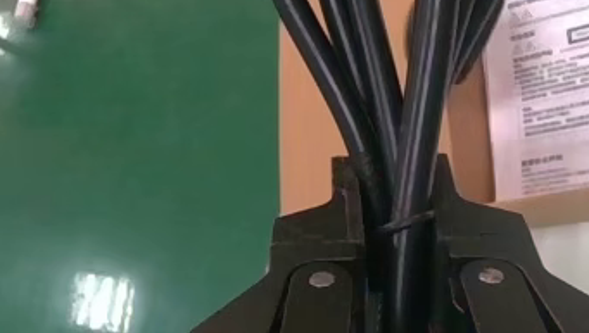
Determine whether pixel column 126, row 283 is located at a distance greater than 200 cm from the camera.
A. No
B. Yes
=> A. No
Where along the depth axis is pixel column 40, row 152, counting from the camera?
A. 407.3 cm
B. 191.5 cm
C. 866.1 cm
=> B. 191.5 cm
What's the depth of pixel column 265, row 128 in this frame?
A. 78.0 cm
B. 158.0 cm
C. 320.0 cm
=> B. 158.0 cm
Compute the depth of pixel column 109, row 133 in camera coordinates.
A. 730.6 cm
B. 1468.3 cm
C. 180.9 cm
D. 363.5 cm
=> C. 180.9 cm
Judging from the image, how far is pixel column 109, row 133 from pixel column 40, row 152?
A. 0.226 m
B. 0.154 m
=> A. 0.226 m
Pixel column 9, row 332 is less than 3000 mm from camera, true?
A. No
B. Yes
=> B. Yes
